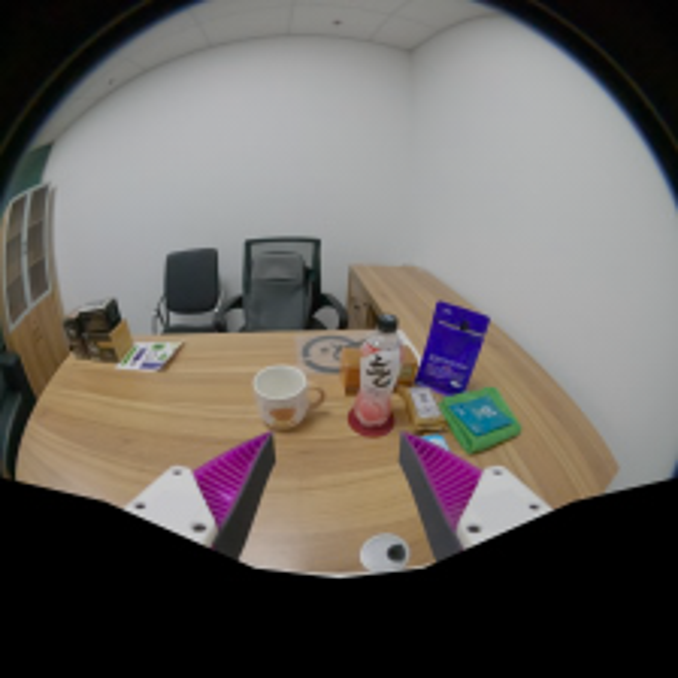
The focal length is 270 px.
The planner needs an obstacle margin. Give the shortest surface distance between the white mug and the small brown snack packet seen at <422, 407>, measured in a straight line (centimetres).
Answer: 16 cm
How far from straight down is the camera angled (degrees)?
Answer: 60°
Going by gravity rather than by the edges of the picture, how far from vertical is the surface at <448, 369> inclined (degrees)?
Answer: 11°
